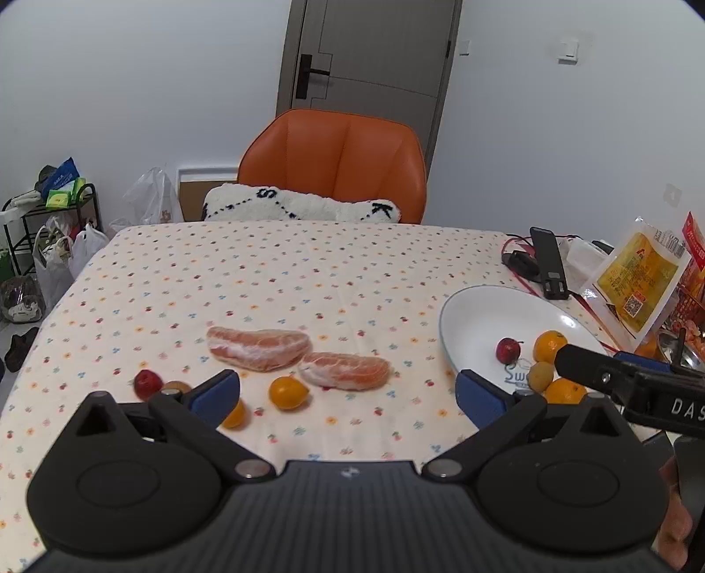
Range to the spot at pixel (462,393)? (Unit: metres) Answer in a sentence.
Along the camera's viewing axis, the spot at pixel (462,393) is 0.129 m out.
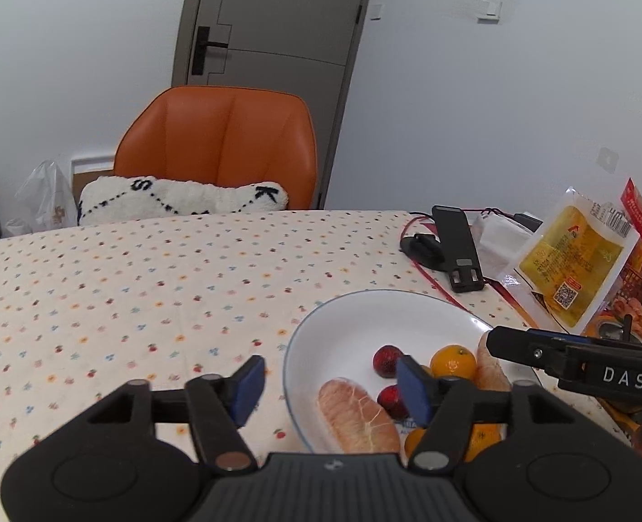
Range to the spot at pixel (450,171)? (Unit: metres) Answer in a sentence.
Along the camera's viewing axis, the spot at pixel (450,171) is 1.081 m out.
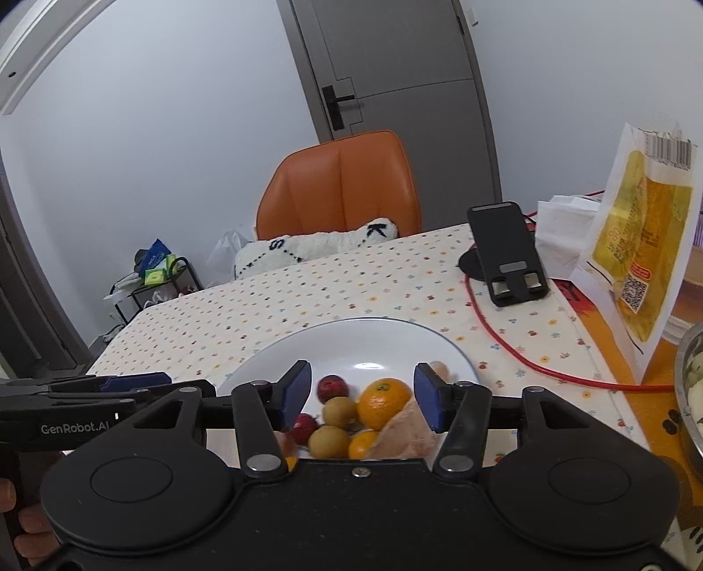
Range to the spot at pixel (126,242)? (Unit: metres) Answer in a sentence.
Along the camera's viewing axis, the spot at pixel (126,242) is 1.770 m out.
